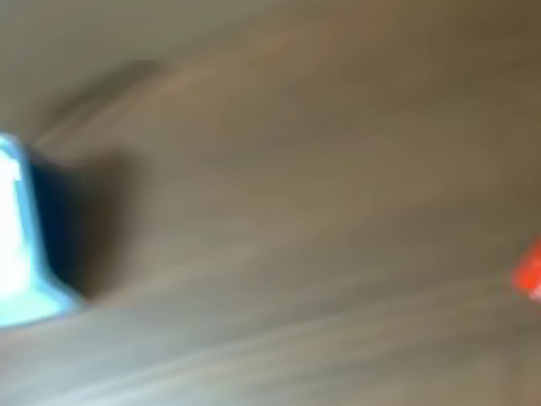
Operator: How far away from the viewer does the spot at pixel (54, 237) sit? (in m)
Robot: 0.515 meters
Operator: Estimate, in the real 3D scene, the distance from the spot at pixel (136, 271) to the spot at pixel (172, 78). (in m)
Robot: 0.159 meters
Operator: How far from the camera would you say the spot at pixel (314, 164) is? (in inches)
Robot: 18.9 inches
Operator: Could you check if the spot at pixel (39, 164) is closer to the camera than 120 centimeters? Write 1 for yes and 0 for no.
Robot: 1
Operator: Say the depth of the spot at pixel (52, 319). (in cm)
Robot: 53.2 centimeters
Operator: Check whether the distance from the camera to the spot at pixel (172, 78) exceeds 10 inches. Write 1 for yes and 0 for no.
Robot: 1
